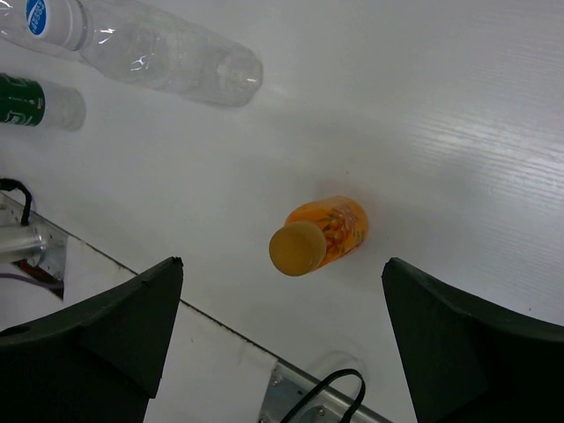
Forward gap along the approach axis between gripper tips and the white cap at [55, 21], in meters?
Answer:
0.151
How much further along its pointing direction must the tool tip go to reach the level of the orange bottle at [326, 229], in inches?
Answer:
3.7
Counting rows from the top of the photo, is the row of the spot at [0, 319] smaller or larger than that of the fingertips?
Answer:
larger
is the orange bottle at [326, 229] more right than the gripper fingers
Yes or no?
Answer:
yes
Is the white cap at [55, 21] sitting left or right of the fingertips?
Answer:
left
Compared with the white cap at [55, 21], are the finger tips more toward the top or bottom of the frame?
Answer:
bottom
